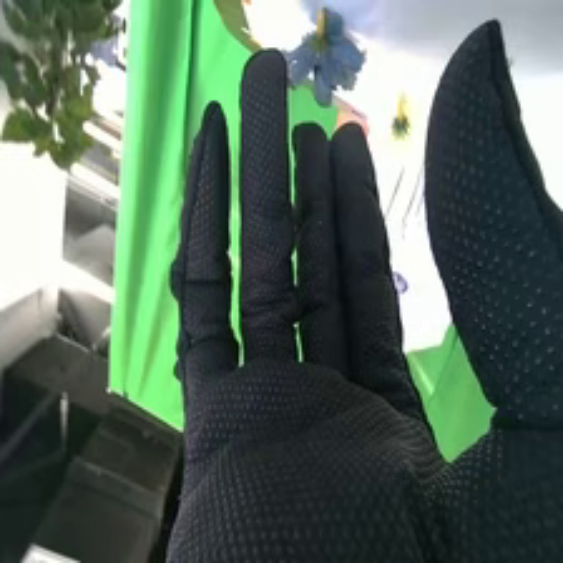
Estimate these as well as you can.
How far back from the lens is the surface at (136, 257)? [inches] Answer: Approximately 49.2 inches.
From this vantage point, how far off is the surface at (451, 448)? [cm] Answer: It's 144.3 centimeters away.
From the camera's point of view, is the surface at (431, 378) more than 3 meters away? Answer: no
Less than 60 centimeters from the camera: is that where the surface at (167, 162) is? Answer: no
